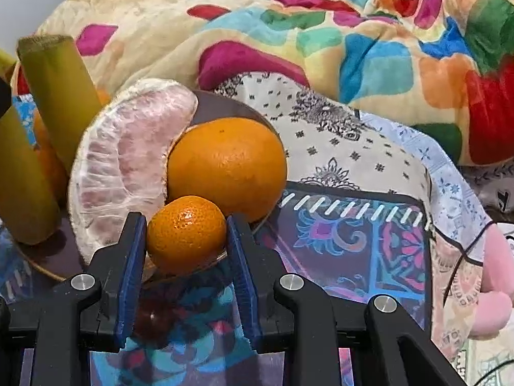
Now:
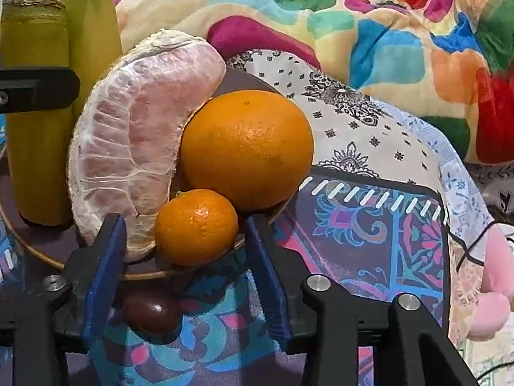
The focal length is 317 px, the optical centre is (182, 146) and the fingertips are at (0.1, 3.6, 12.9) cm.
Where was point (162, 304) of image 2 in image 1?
[155, 312]
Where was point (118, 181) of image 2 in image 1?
[115, 208]
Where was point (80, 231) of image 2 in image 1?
[83, 257]
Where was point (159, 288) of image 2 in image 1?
[153, 297]
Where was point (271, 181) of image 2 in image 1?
[248, 199]
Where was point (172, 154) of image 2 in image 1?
[161, 179]
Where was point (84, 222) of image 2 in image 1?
[87, 250]
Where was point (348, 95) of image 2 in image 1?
[332, 112]
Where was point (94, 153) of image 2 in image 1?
[90, 187]
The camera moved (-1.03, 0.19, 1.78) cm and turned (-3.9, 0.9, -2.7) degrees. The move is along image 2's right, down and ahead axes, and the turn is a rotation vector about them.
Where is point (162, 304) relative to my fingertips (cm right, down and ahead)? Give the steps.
In image 1: (155, 312)
Lens distortion: too large to triangulate
Depth: about 11.9 cm
Right of the camera: about -0.9 cm
Down from the camera: about 6.5 cm
Offset = (right, down, depth) - fingertips = (-0.9, 6.5, 11.9) - (0.1, 3.6, 12.9) = (-1.0, 2.9, -1.0) cm
Between the fingers? no
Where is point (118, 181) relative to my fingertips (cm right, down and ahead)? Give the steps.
In image 1: (115, 208)
Lens distortion: too large to triangulate
Depth: about 12.9 cm
Right of the camera = (x - centre x) * depth / focal length = (118 - 182) * 12.9 / 317 = -2.6 cm
Down from the camera = (y - centre y) * depth / focal length = (181 - 146) * 12.9 / 317 = 1.4 cm
Offset = (right, down, depth) - fingertips = (-2.6, 1.4, 12.9) - (0.1, 3.6, 12.9) = (-2.7, -2.2, 0.0) cm
Between the fingers? no
